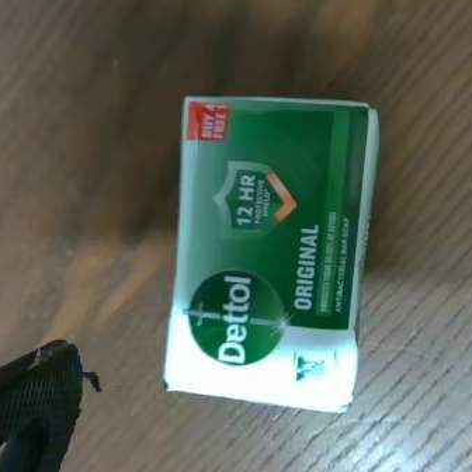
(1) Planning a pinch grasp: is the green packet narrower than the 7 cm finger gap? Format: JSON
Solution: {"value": true}
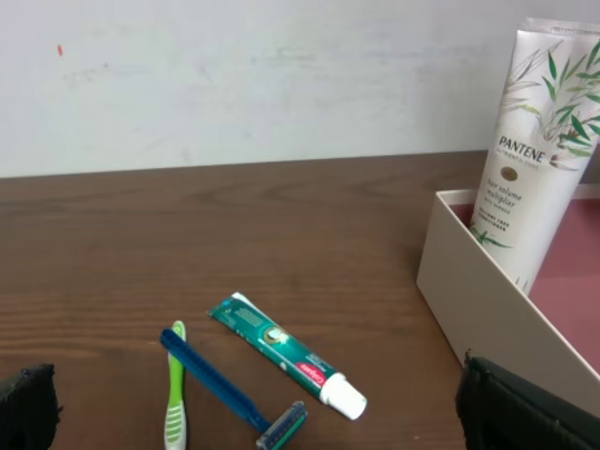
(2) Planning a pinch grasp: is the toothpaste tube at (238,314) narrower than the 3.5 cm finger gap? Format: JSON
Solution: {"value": true}
